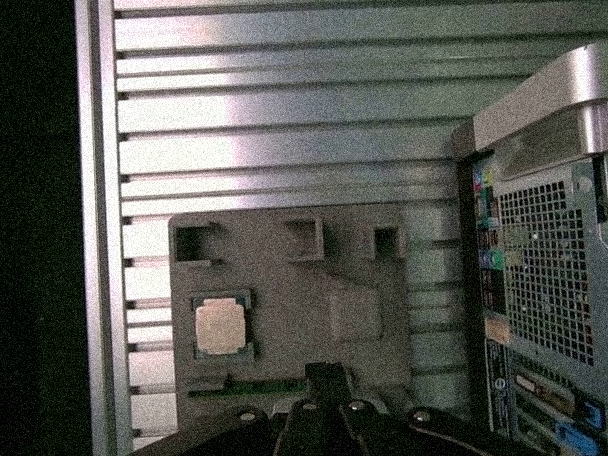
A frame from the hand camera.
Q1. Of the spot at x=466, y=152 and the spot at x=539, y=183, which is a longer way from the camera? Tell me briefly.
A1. Looks like the spot at x=466, y=152.

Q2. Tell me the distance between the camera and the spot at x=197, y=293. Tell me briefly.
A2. I'd say 33.6 cm.

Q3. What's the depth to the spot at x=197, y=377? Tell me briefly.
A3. The spot at x=197, y=377 sits about 34.2 cm away.

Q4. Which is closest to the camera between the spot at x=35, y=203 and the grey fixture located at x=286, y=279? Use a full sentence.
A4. The grey fixture located at x=286, y=279 is closer to the camera.

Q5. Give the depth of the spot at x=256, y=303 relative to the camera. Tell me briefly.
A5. Around 34.9 cm.

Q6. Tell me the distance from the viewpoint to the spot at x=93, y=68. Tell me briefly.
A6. I'd say 35.9 cm.

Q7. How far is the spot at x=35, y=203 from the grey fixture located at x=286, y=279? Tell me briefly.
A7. roughly 118.3 cm

